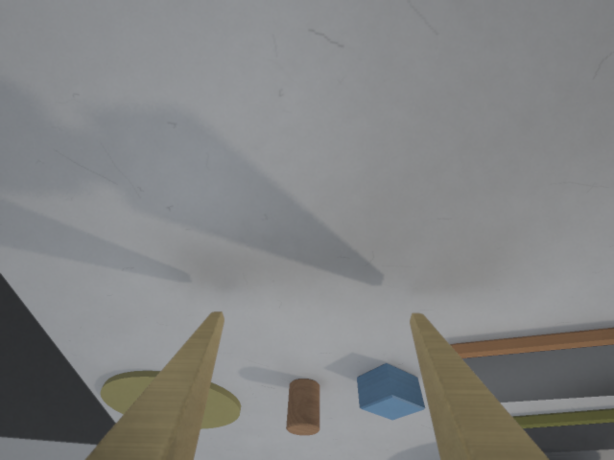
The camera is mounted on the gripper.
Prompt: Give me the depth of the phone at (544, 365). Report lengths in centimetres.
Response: 15.7cm

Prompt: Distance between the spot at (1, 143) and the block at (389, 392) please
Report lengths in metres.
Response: 0.197m

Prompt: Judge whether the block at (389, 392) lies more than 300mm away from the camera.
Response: no

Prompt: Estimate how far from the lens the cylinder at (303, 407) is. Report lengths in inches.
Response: 7.1in

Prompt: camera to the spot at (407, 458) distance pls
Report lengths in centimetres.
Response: 30.7cm

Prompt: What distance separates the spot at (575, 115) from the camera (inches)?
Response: 3.3in

